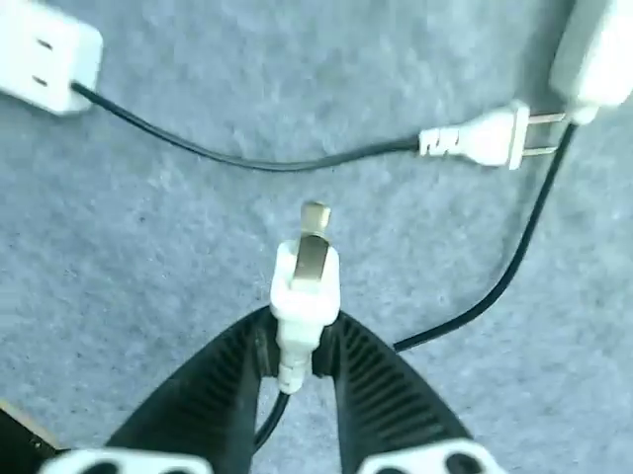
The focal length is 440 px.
The white two-prong plug at <305, 281> has a depth from the camera of 11cm.
In this image, the depth of the outlet block at <45, 54> is roughly 15cm.
Seen from the camera, the spot at <613, 33> lies at a depth of 14cm.
The distance between the camera and the spot at <314, 88> comes out to 17cm.
In camera coordinates, the spot at <597, 429> has a depth of 25cm.
The range from the camera to the spot at <500, 77> is 17cm.
